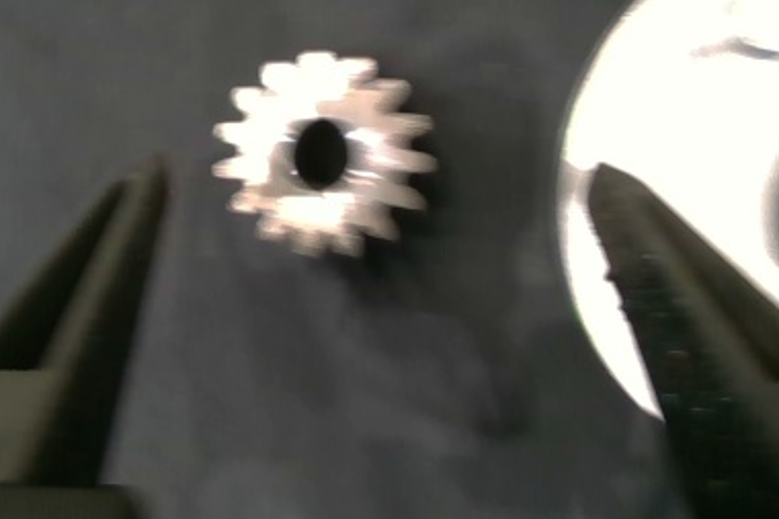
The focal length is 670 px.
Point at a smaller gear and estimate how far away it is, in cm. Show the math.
Position in the image: (343, 197)
Opposite edges: (321, 251), (329, 53)
Size in the image = √((329 − 321)² + (251 − 53)²) = 198 px
Real size ≈ 4.4 cm
Distance from the camera = focal length × real size ÷ size in the image = 670 × 4.4 ÷ 198 = 14.9 cm
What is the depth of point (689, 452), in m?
0.090
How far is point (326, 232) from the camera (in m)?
0.146
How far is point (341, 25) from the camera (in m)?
0.158
